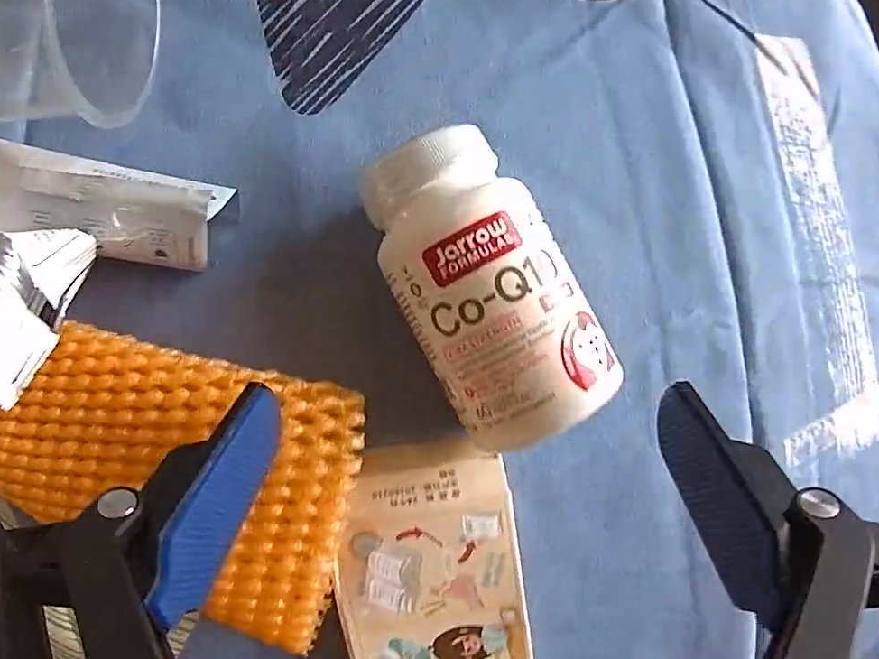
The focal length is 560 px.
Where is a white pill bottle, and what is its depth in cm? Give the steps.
Position in the image: (493, 288)
Edges: (408, 142), (562, 432)
Size in pixels = √((562 − 408)² + (432 − 142)²) = 328 px
Real size ≈ 8.3 cm
Depth = focal length × real size ÷ size in pixels = 560 × 8.3 ÷ 328 = 14.2 cm
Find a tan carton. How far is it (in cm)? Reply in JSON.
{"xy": [443, 595], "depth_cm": 14.2}
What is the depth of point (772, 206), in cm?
21.3
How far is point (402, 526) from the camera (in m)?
0.14
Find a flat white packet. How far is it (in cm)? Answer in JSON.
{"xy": [96, 207], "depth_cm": 13.2}
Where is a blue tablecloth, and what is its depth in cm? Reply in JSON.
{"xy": [700, 125], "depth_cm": 21.1}
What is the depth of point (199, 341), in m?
0.15
